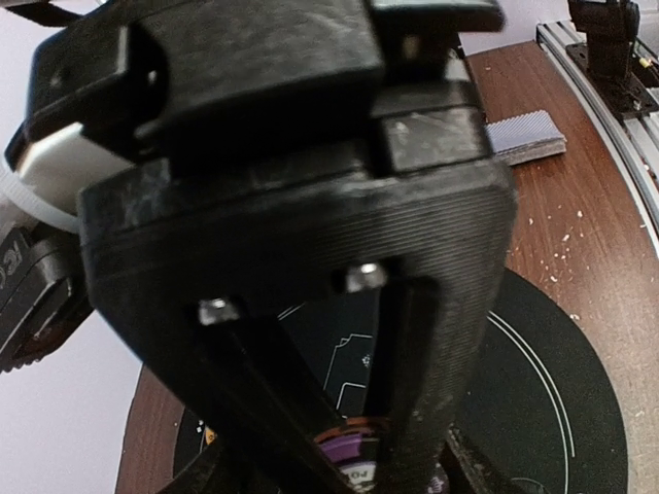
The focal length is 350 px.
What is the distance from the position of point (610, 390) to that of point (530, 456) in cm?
8.1

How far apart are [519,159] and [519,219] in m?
0.076

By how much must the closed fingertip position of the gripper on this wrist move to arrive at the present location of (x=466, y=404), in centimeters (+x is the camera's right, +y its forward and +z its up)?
(10.4, 16.3, -7.0)

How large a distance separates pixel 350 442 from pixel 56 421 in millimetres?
540

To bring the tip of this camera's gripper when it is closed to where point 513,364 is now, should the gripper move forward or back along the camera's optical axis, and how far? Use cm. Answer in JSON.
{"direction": "forward", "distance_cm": 16.0}

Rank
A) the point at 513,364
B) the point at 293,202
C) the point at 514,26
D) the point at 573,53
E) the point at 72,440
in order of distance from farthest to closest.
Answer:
the point at 514,26
the point at 573,53
the point at 72,440
the point at 513,364
the point at 293,202

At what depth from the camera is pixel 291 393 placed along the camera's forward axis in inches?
3.16

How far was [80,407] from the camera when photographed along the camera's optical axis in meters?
0.393

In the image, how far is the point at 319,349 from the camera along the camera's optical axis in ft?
1.163

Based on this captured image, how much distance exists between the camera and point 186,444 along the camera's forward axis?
366mm

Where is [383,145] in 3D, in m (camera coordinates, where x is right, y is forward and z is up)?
(0.006, 0.043, 0.014)

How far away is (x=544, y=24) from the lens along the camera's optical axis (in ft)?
1.557

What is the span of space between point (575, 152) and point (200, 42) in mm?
421

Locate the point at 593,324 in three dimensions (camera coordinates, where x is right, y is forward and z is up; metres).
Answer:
(0.214, 0.235, -0.057)

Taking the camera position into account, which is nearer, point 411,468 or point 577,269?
point 411,468

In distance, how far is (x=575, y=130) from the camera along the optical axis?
1.106ft

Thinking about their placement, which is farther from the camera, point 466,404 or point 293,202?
point 466,404

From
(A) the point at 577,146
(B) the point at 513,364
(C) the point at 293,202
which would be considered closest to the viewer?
(C) the point at 293,202

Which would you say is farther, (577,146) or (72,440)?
(72,440)

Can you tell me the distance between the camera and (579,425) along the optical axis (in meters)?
0.200

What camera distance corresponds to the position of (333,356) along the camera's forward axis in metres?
0.343

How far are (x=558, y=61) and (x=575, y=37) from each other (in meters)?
0.095

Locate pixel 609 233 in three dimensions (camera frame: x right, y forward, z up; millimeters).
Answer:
(258, 263, 23)

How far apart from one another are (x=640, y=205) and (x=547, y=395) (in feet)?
0.706

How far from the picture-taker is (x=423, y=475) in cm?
6.3

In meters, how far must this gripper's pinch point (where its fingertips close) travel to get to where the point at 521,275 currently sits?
0.262

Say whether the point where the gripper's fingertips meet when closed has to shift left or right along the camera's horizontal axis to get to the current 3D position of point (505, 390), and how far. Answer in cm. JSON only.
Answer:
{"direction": "right", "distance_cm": 13.4}
